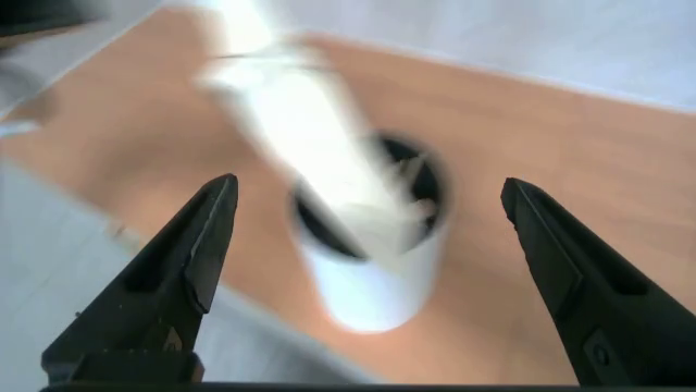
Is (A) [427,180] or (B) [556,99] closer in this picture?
(A) [427,180]

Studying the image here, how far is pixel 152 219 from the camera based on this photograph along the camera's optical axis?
2.108 feet

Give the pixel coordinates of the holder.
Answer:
[370,267]

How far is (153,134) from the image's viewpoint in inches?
31.58

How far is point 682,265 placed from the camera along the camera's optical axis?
1.526 ft

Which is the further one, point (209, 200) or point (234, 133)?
point (234, 133)

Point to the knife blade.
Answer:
(310, 130)

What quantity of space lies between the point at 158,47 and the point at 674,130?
1.277 meters

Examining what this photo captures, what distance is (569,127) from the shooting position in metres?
0.641

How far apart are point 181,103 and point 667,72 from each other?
976mm

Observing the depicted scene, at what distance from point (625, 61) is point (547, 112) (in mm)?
137

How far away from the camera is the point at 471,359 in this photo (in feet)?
1.411

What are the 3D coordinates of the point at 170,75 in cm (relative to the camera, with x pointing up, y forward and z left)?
(32.0, 95.5, 47.7)

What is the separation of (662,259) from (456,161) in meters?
0.315

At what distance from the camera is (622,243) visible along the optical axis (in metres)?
0.493

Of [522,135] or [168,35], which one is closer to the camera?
[522,135]

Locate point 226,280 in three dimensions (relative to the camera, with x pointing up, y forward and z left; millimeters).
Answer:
(-133, 542, 183)

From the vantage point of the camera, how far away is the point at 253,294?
20.57 inches

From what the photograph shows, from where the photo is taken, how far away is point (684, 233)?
0.491 m
